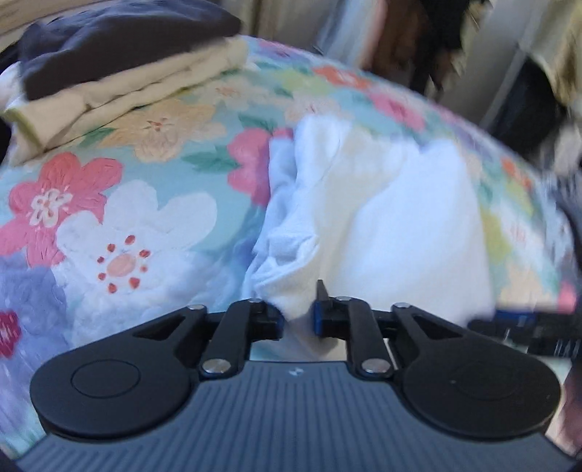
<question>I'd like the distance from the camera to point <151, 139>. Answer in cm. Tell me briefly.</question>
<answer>That's 28.9 centimeters.</answer>
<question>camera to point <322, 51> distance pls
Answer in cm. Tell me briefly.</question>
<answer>About 101.4 centimeters from the camera.</answer>
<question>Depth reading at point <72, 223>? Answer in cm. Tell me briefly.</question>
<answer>19.1 centimeters, roughly.</answer>
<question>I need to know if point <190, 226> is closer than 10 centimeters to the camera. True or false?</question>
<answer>false</answer>
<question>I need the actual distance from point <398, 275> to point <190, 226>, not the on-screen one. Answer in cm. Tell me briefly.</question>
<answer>About 17.4 centimeters, straight-line.</answer>
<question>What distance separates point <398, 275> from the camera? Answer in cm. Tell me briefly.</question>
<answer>Depth: 17.6 centimeters.</answer>
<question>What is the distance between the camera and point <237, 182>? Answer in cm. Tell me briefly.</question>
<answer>27.5 centimeters.</answer>
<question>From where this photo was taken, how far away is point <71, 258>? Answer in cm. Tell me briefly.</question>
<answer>It's roughly 17.2 centimeters from the lens.</answer>
